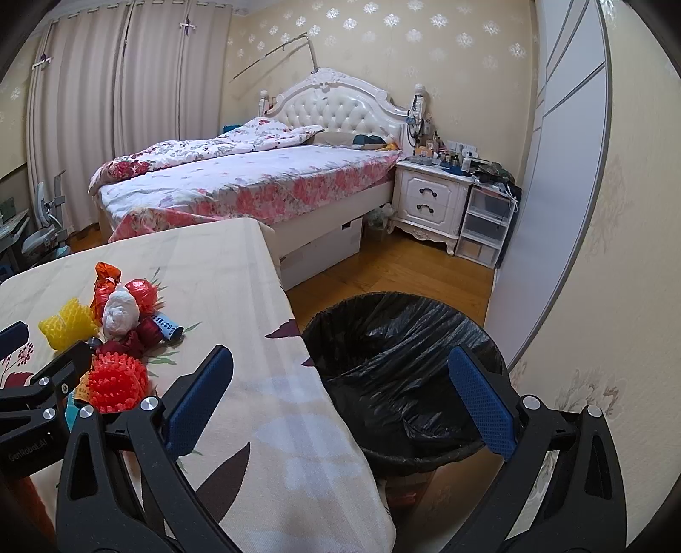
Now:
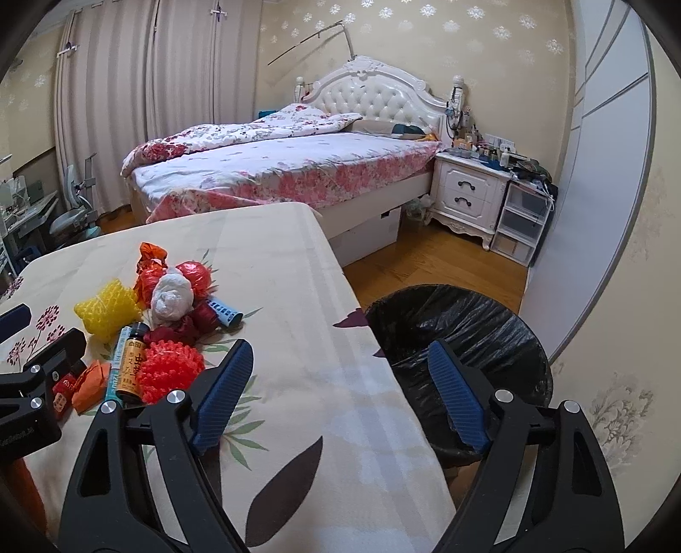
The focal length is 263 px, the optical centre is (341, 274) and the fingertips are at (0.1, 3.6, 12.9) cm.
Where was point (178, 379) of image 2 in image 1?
[118, 386]
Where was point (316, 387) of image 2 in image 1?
[246, 396]
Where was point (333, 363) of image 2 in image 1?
[263, 373]
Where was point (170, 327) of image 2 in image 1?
[120, 341]
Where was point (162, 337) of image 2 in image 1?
[109, 350]
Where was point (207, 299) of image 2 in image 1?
[153, 315]
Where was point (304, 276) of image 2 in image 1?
[244, 290]
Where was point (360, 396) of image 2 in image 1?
[288, 404]
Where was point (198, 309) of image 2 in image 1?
[143, 324]
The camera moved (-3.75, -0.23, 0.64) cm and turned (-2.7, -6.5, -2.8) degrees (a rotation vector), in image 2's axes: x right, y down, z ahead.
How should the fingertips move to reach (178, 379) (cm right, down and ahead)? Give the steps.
In image 1: (118, 386)
Lens distortion: too large to triangulate
Depth by eye ~ 12.6 cm
Right of the camera ~ -9.8 cm
Down from the camera ~ 6.3 cm
From the fingertips = (right, down, depth) - fingertips = (-9.8, 6.3, 12.6) - (0.1, 3.6, 12.9) = (-9.9, 2.7, -0.3) cm
If I closed now, would that point be between the fingertips? no
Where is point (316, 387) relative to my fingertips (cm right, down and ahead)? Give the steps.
In image 1: (246, 396)
Lens distortion: too large to triangulate
Depth by eye ~ 18.0 cm
Right of the camera ~ -1.9 cm
Down from the camera ~ 8.3 cm
From the fingertips = (right, down, depth) - fingertips = (-1.9, 8.3, 18.0) - (0.1, 3.6, 12.9) = (-2.0, 4.7, 5.1) cm
If I closed now, would that point be between the fingertips? no
